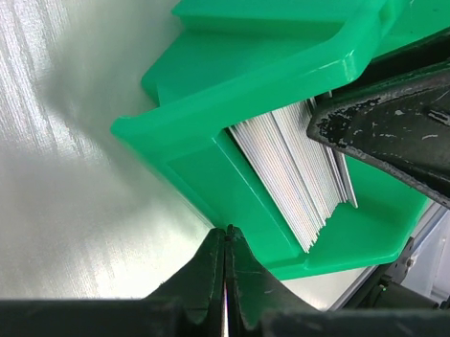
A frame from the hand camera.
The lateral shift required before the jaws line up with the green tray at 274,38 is 0.014 meters right.
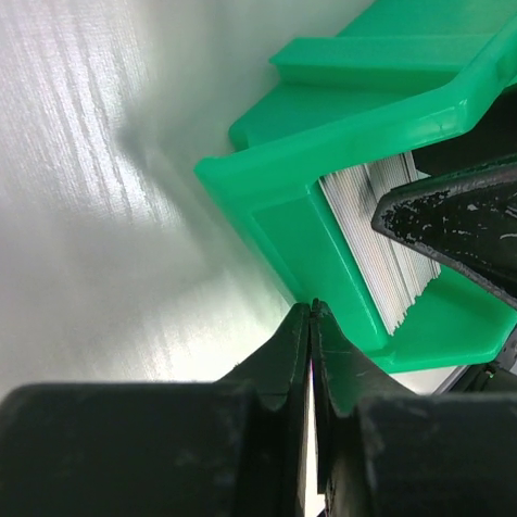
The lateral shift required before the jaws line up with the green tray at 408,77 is 0.024 meters right.
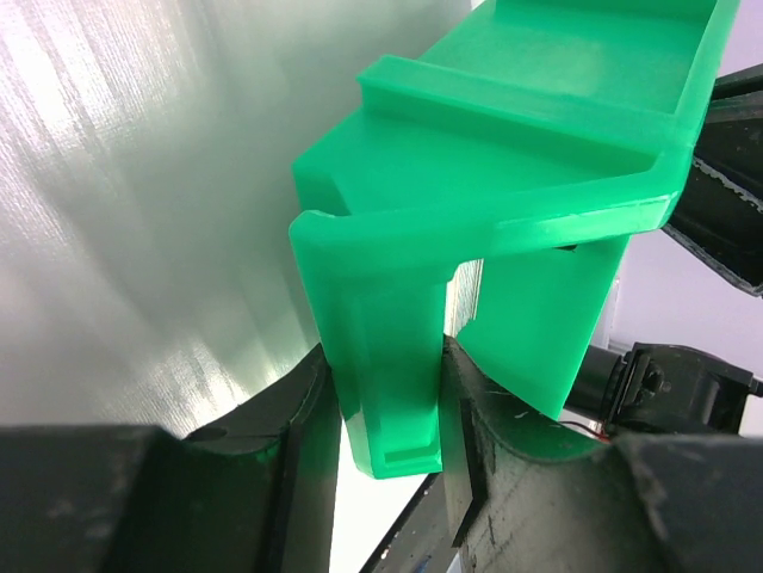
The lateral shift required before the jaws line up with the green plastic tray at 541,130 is 0.031 meters right.
